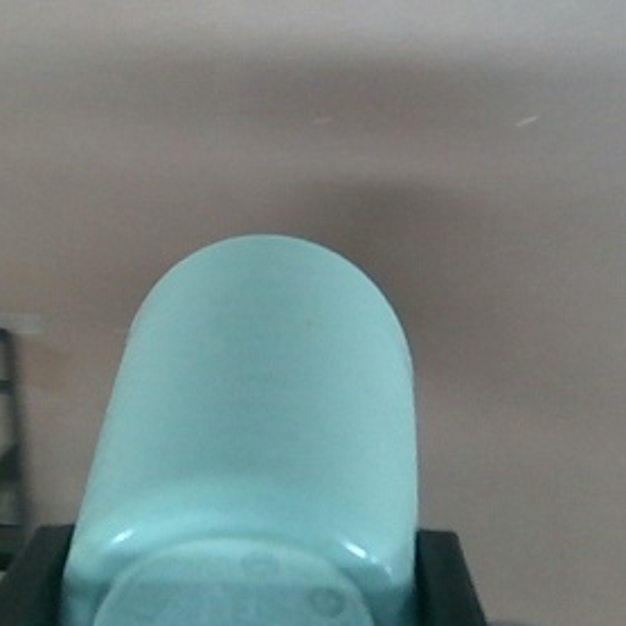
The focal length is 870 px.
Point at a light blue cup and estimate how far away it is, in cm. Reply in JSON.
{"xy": [242, 557], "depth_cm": 12.7}
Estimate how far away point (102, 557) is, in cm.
12.9
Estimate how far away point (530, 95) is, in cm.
36.6
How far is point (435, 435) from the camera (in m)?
0.415
